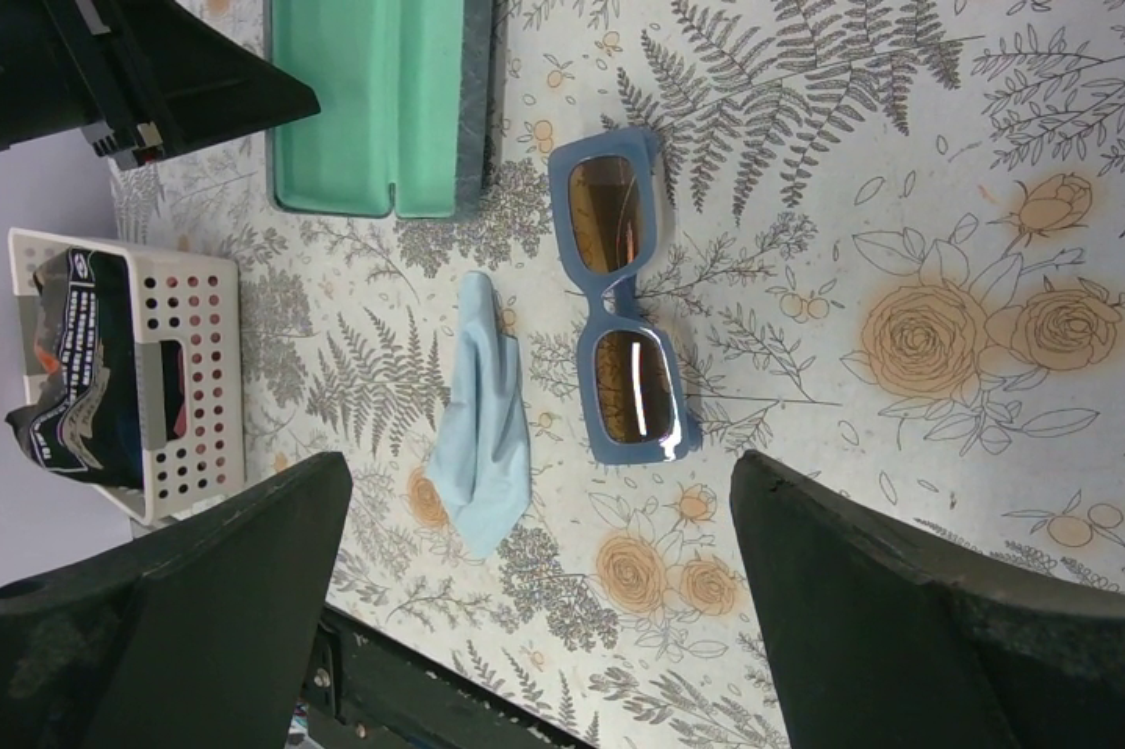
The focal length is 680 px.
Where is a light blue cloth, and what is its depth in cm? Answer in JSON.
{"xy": [481, 452], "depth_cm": 37.3}
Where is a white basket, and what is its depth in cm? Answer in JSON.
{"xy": [185, 285], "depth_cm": 49.9}
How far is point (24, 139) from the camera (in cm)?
27.6
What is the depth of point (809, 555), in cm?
10.4
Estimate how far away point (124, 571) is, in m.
0.081
